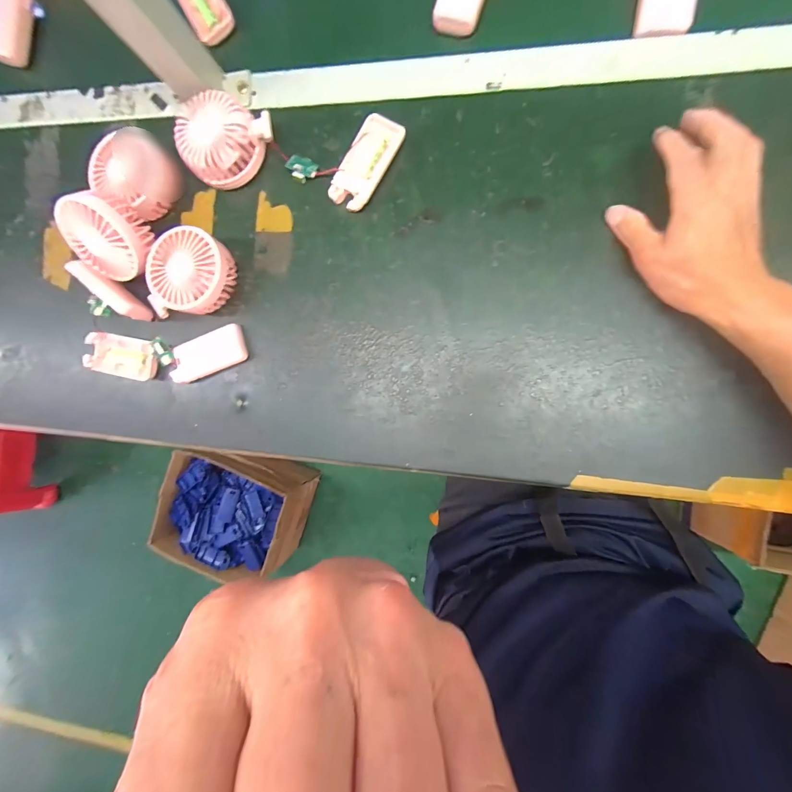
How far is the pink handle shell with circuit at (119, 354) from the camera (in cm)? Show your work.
Opposite edges: (83, 355), (157, 369)
Real span ≈ 9.0 cm
Span in the image = √((157 - 83)² + (369 - 355)²) = 75 px
Focal length ≈ 350 px
Distance from the camera = focal length · real span / span in the image = 350 · 9.0 / 75 = 42.0 cm
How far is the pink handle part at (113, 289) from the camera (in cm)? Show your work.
Opposite edges: (71, 260), (146, 321)
Real span ≈ 10.9 cm
Span in the image = √((146 - 71)² + (321 - 260)²) = 97 px
Distance from the camera = focal length · real span / span in the image = 350 · 10.9 / 97 = 39.3 cm
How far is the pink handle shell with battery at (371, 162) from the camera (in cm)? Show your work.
Opposite edges: (388, 118), (339, 205)
Real span ≈ 10.7 cm
Span in the image = √((388 - 339)² + (205 - 118)²) = 100 px
Distance from the camera = focal length · real span / span in the image = 350 · 10.7 / 100 = 37.4 cm
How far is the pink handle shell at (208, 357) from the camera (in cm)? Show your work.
Opposite edges: (169, 372), (245, 341)
Real span ≈ 9.4 cm
Span in the image = √((245 - 169)² + (372 - 341)²) = 82 px
Distance from the camera = focal length · real span / span in the image = 350 · 9.4 / 82 = 40.1 cm
